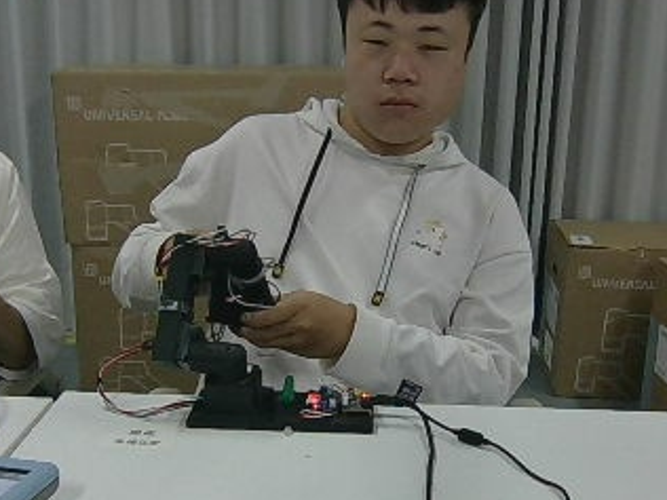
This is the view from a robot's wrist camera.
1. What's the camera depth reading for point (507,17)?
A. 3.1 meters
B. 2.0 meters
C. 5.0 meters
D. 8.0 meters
A. 3.1 meters
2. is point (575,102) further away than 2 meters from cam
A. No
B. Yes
B. Yes
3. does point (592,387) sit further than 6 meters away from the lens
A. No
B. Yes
A. No
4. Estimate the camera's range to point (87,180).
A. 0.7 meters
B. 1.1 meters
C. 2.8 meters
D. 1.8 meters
C. 2.8 meters
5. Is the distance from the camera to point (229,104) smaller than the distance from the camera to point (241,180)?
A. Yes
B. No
B. No
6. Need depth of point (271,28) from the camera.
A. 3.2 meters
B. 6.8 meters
A. 3.2 meters
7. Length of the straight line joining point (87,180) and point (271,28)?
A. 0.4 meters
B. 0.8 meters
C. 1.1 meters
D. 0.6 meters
B. 0.8 meters
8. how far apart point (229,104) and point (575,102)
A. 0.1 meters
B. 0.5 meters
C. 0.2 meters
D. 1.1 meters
D. 1.1 meters
